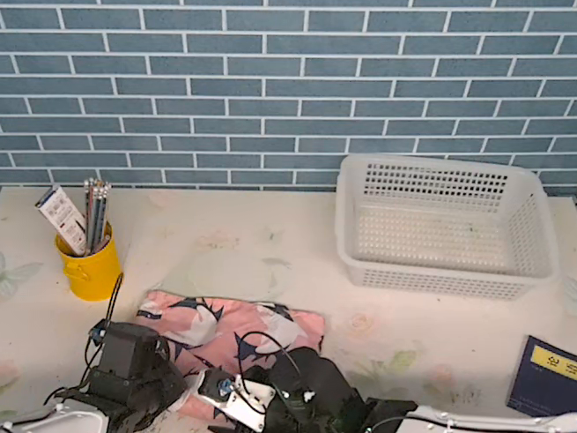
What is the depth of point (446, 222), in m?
1.199
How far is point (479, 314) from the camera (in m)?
1.072
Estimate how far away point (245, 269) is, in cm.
113.6
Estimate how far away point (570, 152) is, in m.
1.196
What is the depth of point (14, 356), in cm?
101.3
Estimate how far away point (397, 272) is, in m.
1.028
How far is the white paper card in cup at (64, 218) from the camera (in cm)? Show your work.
Endpoints: (43, 191), (85, 244)
Physical size ≈ 10.8 cm
Size in pixels = √((85 − 43)² + (244 − 191)²) = 68 px
Focal length ≈ 650 px
Distance from the camera = focal length × physical size / size in pixels = 650 × 10.8 / 68 = 103.2 cm
